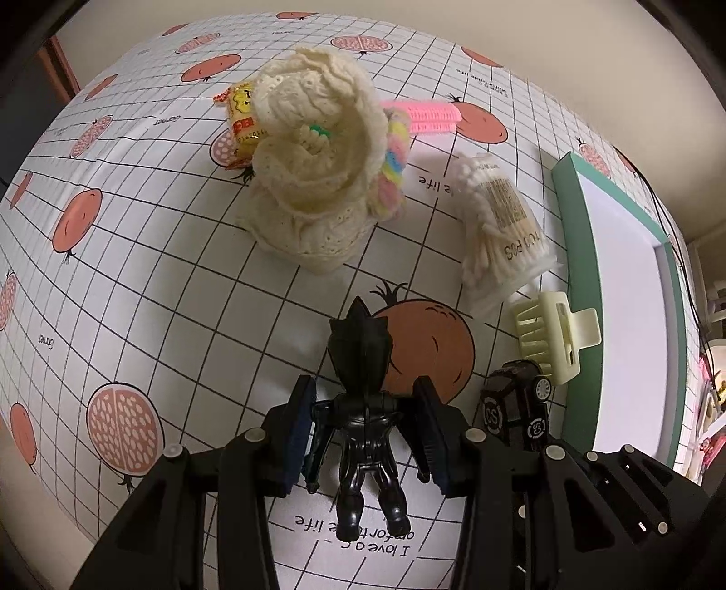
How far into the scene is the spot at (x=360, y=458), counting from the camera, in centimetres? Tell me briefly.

From where the picture was taken, the spot at (x=360, y=458) is about 9.9 centimetres away.

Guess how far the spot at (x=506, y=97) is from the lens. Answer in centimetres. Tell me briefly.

The spot at (x=506, y=97) sits 23.5 centimetres from the camera.

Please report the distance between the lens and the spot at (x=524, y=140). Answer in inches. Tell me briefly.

The spot at (x=524, y=140) appears at a camera distance of 9.2 inches.

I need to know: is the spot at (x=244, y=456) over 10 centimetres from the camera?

No

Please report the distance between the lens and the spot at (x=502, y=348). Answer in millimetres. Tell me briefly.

The spot at (x=502, y=348) is at a depth of 175 millimetres.

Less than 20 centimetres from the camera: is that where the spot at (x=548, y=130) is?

No

